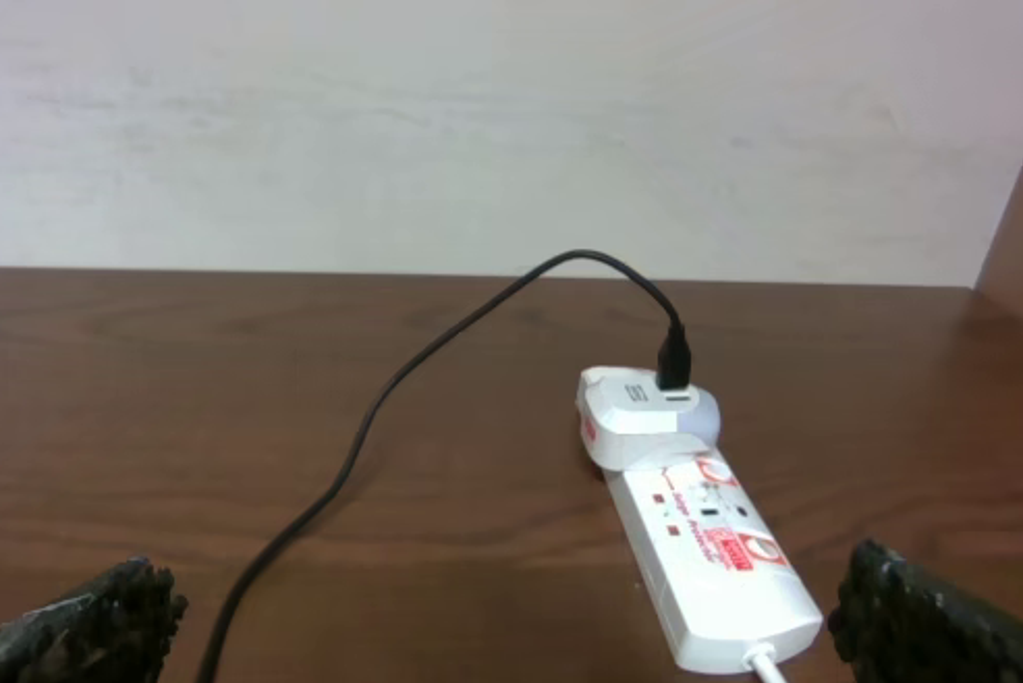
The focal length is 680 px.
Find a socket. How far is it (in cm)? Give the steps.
Pixel: (710, 553)
Opposite edges: (645, 585), (773, 536)
Span in the image = √((773 - 645)² + (585 - 536)²) = 137 px
Physical span ≈ 6.6 cm
Distance from the camera = focal length × physical span / span in the image = 680 × 6.6 / 137 = 32.8 cm
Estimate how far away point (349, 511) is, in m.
0.350
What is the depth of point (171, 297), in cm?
55.4
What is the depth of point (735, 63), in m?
0.553
